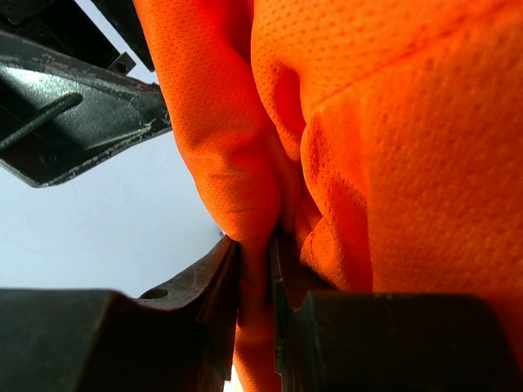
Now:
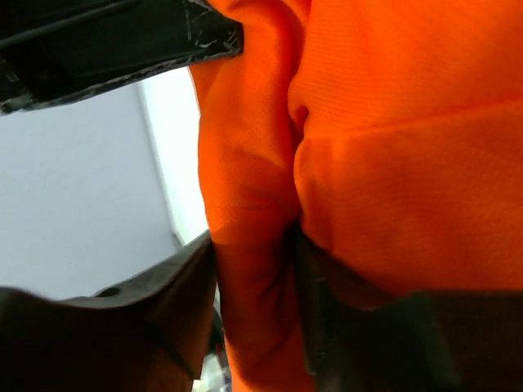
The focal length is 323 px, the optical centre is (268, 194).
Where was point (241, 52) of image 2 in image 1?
moved
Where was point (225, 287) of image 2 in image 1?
moved
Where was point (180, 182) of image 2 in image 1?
hidden
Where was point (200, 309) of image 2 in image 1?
on the gripper
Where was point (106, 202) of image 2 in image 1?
[156, 201]
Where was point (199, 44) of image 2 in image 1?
moved
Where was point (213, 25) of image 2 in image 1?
moved
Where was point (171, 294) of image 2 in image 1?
on the gripper
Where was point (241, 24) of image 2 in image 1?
moved
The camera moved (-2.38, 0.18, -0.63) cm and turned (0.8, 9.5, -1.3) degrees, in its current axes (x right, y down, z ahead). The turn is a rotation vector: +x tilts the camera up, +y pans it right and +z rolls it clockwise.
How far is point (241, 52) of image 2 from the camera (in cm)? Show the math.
In image 1: it moved, so can't triangulate
Depth by eye ≈ 11.1 cm
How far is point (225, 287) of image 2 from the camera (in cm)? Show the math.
In image 1: it moved, so can't triangulate
Depth by eye ≈ 12.2 cm
